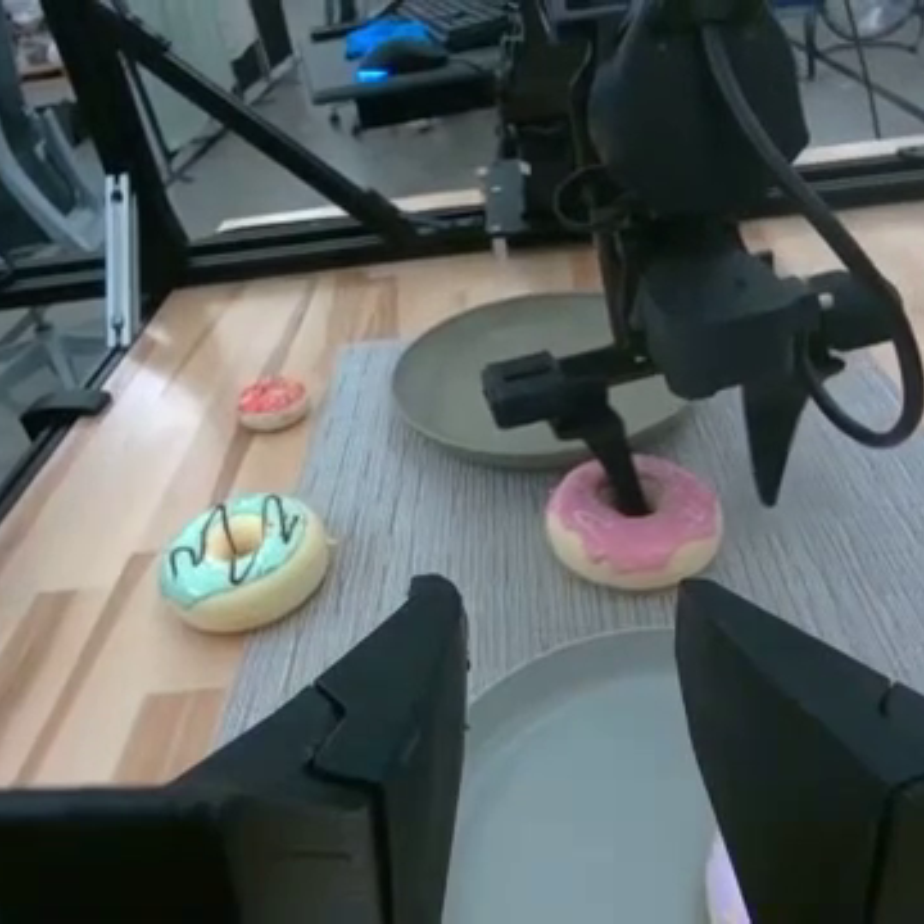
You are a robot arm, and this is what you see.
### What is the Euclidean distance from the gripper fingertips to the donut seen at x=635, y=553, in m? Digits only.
0.270

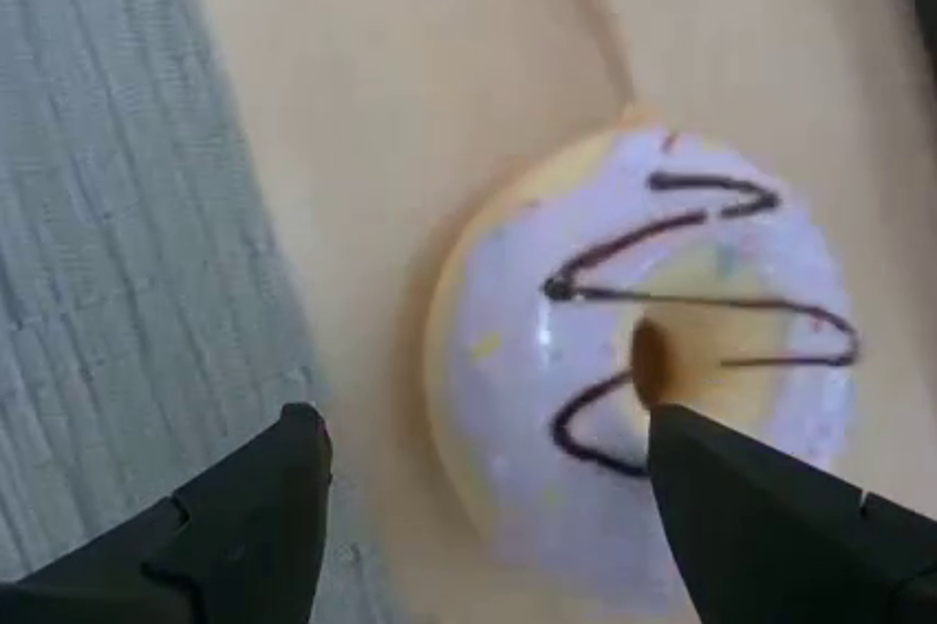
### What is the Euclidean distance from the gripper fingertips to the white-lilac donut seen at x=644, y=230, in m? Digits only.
0.043

